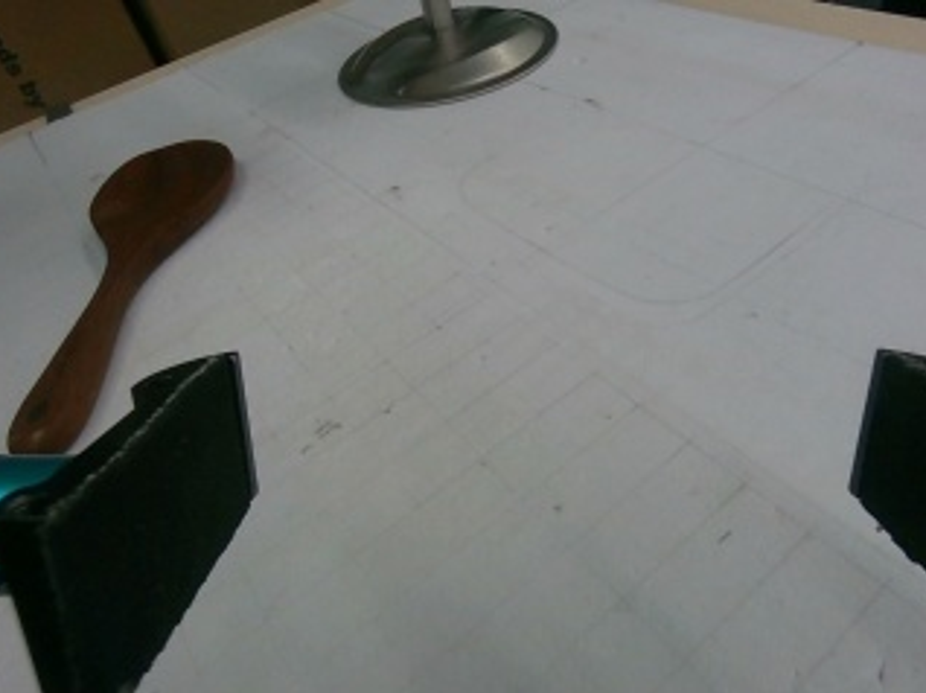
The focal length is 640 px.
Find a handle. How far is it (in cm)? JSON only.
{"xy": [56, 409], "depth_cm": 22.6}
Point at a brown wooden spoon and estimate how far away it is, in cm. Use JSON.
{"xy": [158, 196], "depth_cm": 32.8}
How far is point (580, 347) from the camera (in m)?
0.219
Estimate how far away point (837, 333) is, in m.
0.204
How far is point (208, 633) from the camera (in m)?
0.171
